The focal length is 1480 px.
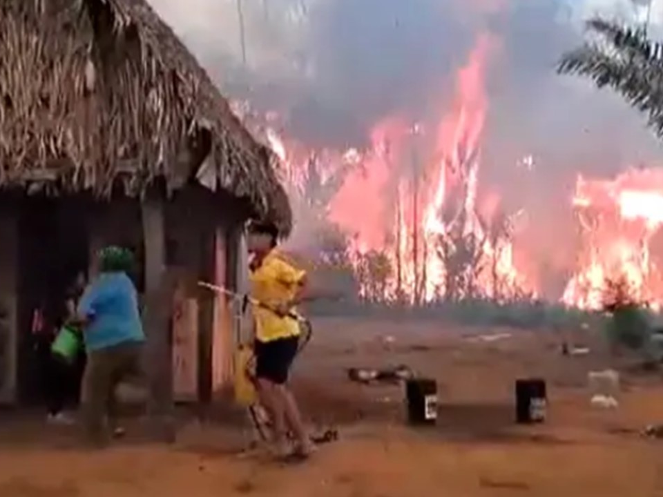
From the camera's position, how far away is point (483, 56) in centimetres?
2918

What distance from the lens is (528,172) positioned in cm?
2817

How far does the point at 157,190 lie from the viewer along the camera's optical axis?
438 inches

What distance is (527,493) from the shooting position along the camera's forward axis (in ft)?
27.8

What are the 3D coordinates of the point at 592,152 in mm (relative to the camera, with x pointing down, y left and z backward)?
(-1796, -4909, -27863)

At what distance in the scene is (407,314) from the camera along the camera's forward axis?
2864 cm

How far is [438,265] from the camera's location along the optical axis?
95.5 feet

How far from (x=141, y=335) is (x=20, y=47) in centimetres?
267

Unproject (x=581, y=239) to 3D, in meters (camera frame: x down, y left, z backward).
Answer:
(-0.17, -4.67, -27.74)

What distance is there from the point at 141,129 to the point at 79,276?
2.69m

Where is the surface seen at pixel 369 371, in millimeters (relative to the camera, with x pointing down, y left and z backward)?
(1533, -476, -18426)

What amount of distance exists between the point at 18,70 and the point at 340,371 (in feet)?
28.4

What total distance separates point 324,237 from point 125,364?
63.6ft

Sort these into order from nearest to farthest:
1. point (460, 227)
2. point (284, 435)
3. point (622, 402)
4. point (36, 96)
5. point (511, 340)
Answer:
point (284, 435), point (36, 96), point (622, 402), point (511, 340), point (460, 227)

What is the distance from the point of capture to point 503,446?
34.3ft

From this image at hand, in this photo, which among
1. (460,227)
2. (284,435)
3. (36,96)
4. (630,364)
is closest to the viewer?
(284,435)

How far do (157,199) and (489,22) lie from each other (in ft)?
62.5

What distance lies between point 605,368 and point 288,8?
513 inches

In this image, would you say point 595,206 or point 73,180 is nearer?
point 73,180

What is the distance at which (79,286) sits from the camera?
13.0 metres

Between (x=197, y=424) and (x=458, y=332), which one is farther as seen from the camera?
(x=458, y=332)

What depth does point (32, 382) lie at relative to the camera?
1308 cm

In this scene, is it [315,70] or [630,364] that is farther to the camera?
[315,70]
